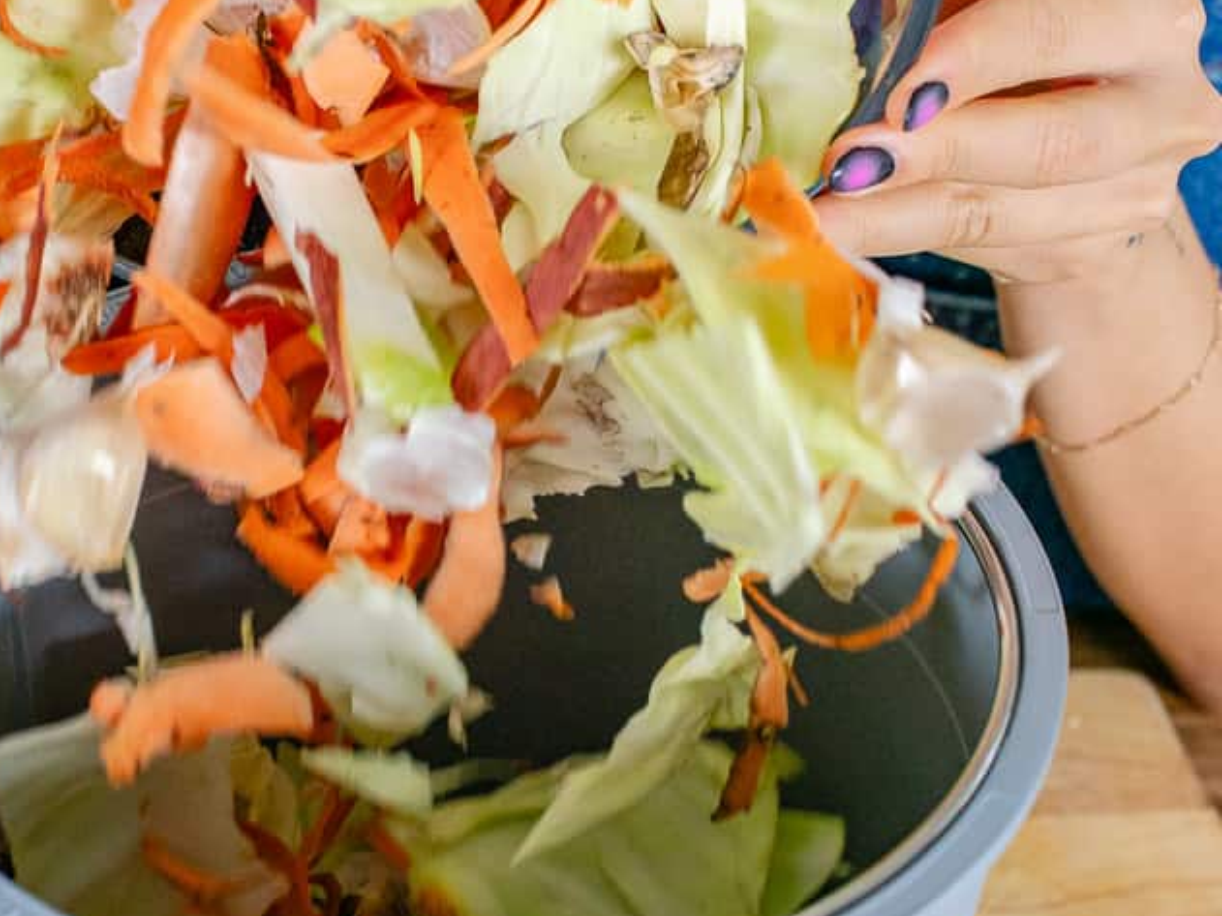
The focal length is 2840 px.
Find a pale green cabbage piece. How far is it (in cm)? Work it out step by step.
Pixel: (752, 401)
Endpoints: (636, 192), (822, 547)
Size in the image = √((822 − 636)² + (547 − 192)²) = 401 px
True size ≈ 7.4 cm
Depth = focal length × true size ÷ size in the image = 2840 × 7.4 ÷ 401 = 52.4 cm
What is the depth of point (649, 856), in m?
0.600
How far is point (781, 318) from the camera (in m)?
0.527
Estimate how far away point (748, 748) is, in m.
0.623
